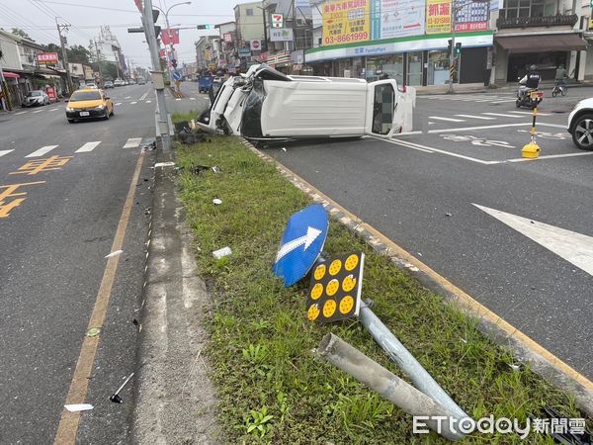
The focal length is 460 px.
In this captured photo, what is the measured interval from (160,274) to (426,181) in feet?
16.4

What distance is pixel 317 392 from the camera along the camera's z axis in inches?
102

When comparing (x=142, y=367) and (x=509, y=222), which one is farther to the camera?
(x=509, y=222)

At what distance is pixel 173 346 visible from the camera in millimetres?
3158

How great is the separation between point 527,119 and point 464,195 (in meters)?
10.9

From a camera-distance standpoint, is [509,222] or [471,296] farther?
[509,222]

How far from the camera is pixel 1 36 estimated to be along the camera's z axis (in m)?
45.8

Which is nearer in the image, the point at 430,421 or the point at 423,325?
the point at 430,421

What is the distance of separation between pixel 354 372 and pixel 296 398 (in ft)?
1.95

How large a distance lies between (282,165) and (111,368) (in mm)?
6941

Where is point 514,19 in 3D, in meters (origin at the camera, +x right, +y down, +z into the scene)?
(16.60, -15.47, 34.91)

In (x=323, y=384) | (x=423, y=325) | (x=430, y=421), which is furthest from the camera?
(x=423, y=325)

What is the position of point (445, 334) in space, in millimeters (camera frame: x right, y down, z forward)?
(985, 743, 3033)

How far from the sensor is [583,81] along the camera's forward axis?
117 feet

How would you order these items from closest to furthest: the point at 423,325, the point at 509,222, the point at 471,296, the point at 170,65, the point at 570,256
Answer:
the point at 423,325
the point at 471,296
the point at 570,256
the point at 509,222
the point at 170,65

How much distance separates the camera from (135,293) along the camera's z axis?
13.9 feet

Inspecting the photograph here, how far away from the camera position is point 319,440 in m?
2.28

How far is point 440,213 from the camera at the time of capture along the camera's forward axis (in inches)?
235

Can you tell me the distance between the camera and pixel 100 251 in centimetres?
531

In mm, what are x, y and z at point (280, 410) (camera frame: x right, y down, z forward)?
(-87, 1006, 2447)

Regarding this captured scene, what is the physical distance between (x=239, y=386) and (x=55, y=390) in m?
1.27

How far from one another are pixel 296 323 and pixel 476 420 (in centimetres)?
130

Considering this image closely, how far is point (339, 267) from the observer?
11.1 feet
